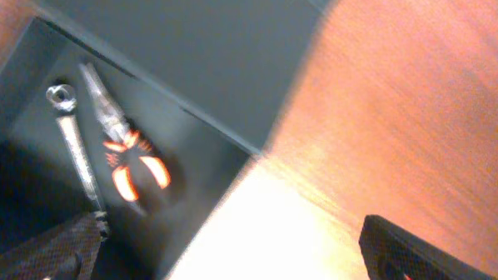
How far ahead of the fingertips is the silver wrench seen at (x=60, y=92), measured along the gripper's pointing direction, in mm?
approximately 176 mm

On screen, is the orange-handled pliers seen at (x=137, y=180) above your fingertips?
yes

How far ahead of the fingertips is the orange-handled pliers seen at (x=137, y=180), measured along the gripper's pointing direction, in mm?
approximately 172 mm

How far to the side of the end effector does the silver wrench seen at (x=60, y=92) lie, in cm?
16.4 cm to the left

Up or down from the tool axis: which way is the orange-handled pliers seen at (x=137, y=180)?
down

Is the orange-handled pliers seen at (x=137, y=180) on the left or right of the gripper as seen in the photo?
left

